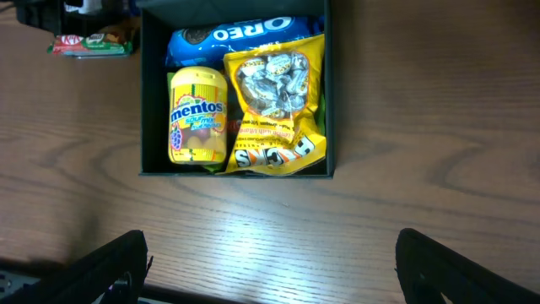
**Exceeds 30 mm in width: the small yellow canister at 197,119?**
Yes.

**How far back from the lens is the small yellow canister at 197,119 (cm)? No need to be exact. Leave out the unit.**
25

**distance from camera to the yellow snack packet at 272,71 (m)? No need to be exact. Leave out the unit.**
0.27

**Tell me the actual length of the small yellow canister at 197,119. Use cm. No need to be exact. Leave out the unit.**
9

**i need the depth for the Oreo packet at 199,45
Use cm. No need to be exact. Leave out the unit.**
31

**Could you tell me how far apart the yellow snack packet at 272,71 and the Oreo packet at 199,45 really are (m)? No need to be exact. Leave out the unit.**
0.10

